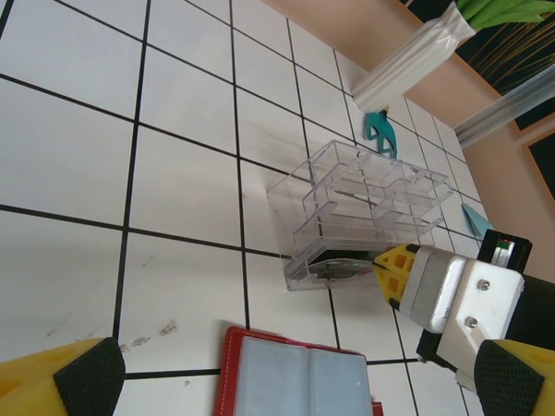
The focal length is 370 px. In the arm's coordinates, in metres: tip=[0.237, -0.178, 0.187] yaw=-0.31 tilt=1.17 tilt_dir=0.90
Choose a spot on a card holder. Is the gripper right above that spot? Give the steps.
Card holder: at (277, 397)
Going straight down, the gripper lands at: (100, 411)
Offset right in the picture ≈ 0.118 m
Offset up in the picture ≈ 0.017 m
Picture right, in the arm's axes = (cos(yaw), sin(yaw)) = (cos(-0.31), sin(-0.31)) = (0.952, -0.305)
Picture up, in the arm's axes = (-sin(yaw), cos(yaw)) = (0.305, 0.952)
Move = offset right * picture right + offset up * picture up = 0.118 * (0.952, -0.305) + 0.017 * (0.305, 0.952) = (0.118, -0.020) m
New position = tip + move = (0.237, -0.178) + (0.118, -0.020) = (0.355, -0.198) m
Distance to move = sqrt(0.118^2 + (-0.020)^2) = 0.120 m
Lined up (within 0.02 m)? 0.120 >= 0.02, so no
